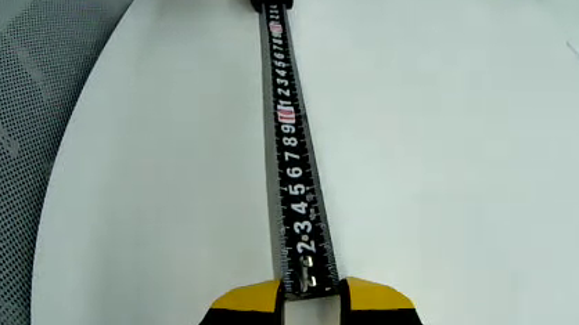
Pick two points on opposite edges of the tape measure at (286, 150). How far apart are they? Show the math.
True span: about 2.4 cm
Edge pixels: (267, 155), (310, 146)
Apparent span = sqrt((310 - 267)^2 + (155 - 146)^2) = 44 px
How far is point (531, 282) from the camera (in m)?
0.114
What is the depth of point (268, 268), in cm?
12.7
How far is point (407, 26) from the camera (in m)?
0.237
